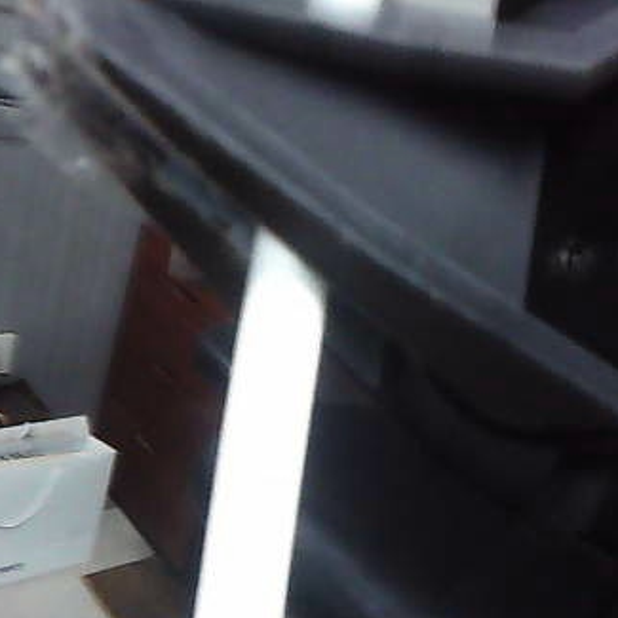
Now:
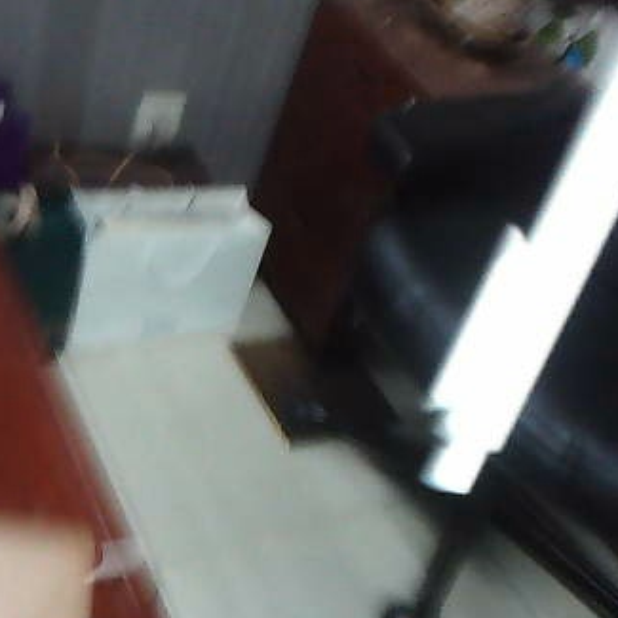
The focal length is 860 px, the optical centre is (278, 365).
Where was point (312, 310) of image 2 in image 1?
[168, 529]
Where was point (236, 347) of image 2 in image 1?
[91, 578]
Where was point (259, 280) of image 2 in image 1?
[110, 503]
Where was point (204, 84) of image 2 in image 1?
[34, 320]
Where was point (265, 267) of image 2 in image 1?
[115, 489]
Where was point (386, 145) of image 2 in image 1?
[210, 362]
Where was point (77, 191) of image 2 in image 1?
out of view
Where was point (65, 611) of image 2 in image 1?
out of view
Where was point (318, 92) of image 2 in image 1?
[147, 315]
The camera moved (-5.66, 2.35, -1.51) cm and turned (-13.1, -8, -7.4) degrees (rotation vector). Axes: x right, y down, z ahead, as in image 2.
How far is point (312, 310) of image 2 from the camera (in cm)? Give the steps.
Match in image 1: (168, 529)
Lens distortion: small
Corrected for the turn = (168, 529) rotated by (13.1, 8, 7.4) degrees = (283, 323)
Parallax in x = 283 - 312 = -29 px
Pixels from centre = 283 - 278 = 5 px
Depth = (focal length * move right - pixels from centre * move ahead) / parallax = (860 * (-5.66) - 5 * (-1.51)) / (-29) = (-4867.6 - (-7.55)) / (-29) = -4860.05 / (-29) = 167.6 cm
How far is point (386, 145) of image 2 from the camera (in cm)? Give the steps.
Match in image 1: (210, 362)
Lens distortion: small
Corrected for the turn = (210, 362) rotated by (13.1, 8, 7.4) degrees = (344, 161)
Parallax in x = 344 - 386 = -42 px
Pixels from centre = 344 - 278 = 66 px
Depth = (focal length * move right - pixels from centre * move ahead) / parallax = (860 * (-5.66) - 66 * (-1.51)) / (-42) = (-4867.6 - (-99.66)) / (-42) = -4767.94 / (-42) = 113.5 cm
